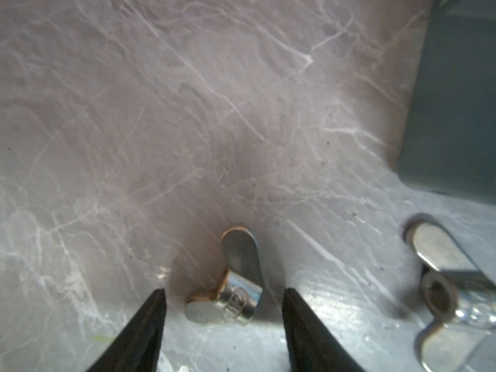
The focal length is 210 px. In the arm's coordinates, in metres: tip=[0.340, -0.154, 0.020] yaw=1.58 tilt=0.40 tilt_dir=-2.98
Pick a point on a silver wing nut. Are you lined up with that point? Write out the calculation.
Silver wing nut: pixel (234, 290)
Where the gripper would land: (222, 302)
Error right in the picture ≈ 0.005 m
Error up in the picture ≈ 0.006 m
Picture right, in the arm's axes = (cos(yaw), sin(yaw)) = (cos(1.58), sin(1.58)) = (-0.009, 1.000)
Picture up, in the arm's axes = (-sin(yaw), cos(yaw)) = (-1.000, -0.009)
Move = error right * picture right + error up * picture up = 0.005 * (-0.009, 1.000) + 0.006 * (-1.000, -0.009) = (-0.006, 0.005) m
Goal = tip + move = (0.340, -0.154) + (-0.006, 0.005) = (0.334, -0.149) m
Distance to move = sqrt((-0.006)^2 + 0.005^2) = 0.008 m
Lined up (within 0.02 m)? 0.008 < 0.02, so yes
